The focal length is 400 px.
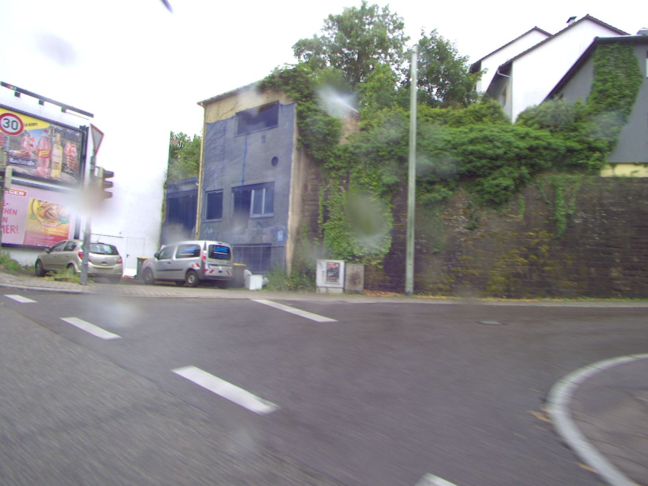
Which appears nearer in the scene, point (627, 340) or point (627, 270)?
point (627, 340)

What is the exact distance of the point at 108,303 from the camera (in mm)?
8125

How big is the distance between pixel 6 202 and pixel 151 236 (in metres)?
6.94

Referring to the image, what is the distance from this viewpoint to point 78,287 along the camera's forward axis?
9.59 meters

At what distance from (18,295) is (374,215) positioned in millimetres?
13283

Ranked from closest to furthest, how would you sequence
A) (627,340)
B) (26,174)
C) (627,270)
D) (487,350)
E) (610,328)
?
(487,350) < (627,340) < (610,328) < (627,270) < (26,174)

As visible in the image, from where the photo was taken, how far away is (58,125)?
19.3m

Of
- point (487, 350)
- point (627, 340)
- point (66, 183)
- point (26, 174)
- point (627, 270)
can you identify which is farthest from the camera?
point (66, 183)

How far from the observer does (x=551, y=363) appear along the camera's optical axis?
233 inches

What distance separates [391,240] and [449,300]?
11.6ft

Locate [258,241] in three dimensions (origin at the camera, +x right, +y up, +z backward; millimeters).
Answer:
(-3071, 66, -18996)

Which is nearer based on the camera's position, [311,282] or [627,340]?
[627,340]

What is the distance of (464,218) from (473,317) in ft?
27.5

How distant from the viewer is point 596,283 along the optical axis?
16.0 metres

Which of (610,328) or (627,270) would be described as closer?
(610,328)

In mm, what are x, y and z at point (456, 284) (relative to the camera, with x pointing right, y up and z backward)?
(5609, -1674, -16767)

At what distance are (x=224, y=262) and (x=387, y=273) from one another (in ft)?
22.4

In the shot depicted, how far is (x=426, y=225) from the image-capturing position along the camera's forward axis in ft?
57.9

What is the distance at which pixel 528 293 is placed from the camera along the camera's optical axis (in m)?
16.3

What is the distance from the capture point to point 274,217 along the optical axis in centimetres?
1853

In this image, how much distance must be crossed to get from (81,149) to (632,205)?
25412 mm

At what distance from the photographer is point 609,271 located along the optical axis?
16061 millimetres

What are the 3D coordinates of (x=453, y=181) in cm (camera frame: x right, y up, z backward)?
(576, 261, -1777)
